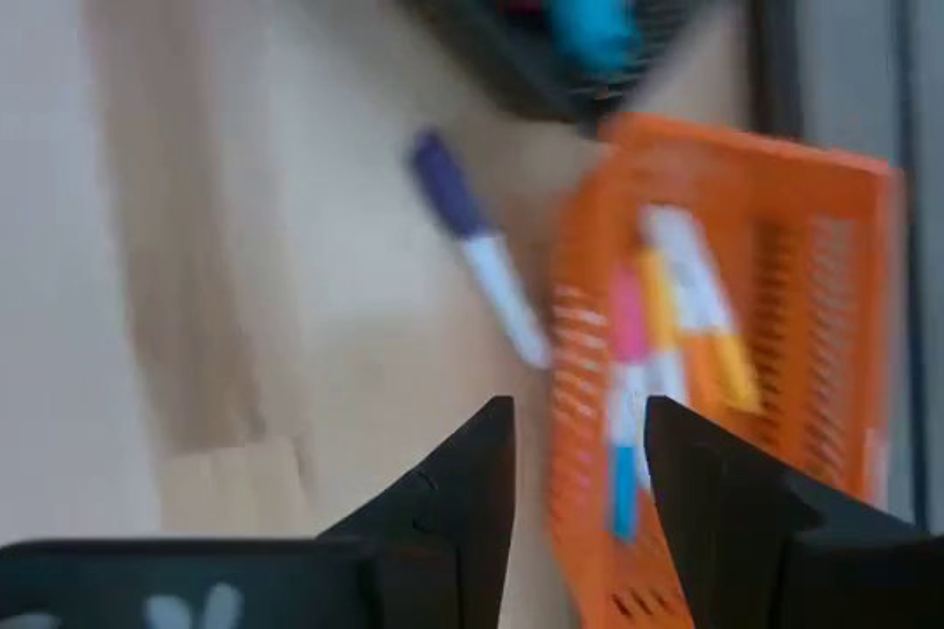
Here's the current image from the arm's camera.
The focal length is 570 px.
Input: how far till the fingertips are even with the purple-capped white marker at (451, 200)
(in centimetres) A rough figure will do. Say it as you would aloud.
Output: nine centimetres
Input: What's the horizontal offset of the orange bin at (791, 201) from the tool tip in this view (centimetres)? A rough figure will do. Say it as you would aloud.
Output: right: nine centimetres
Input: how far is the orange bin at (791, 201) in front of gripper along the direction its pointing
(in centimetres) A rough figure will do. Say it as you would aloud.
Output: twelve centimetres
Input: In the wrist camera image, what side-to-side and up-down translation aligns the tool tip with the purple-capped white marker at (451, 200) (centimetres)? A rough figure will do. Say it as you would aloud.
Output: left: three centimetres, then up: three centimetres
